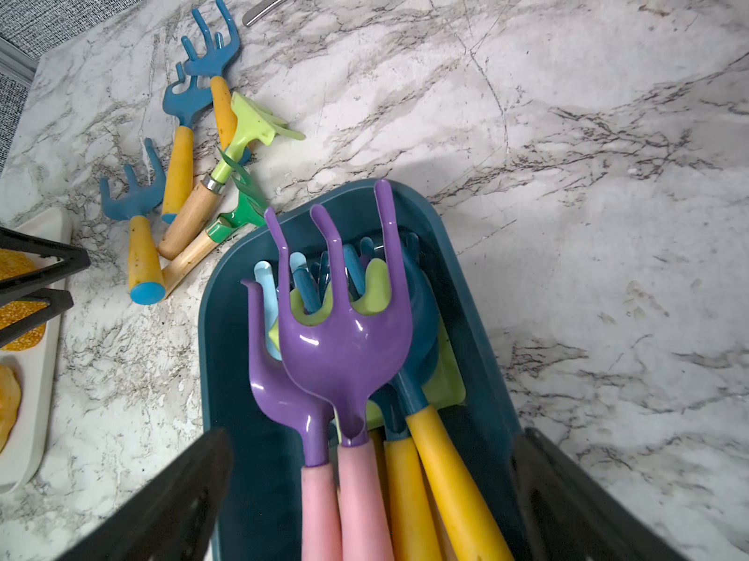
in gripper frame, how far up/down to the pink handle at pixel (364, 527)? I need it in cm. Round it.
Down 7 cm

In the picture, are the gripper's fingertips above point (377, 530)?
Yes

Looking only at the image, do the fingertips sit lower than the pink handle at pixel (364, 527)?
No

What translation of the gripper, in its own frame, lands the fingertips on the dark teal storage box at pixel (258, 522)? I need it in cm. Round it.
Left 7 cm; down 12 cm; forward 4 cm

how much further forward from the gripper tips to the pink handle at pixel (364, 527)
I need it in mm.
15 mm

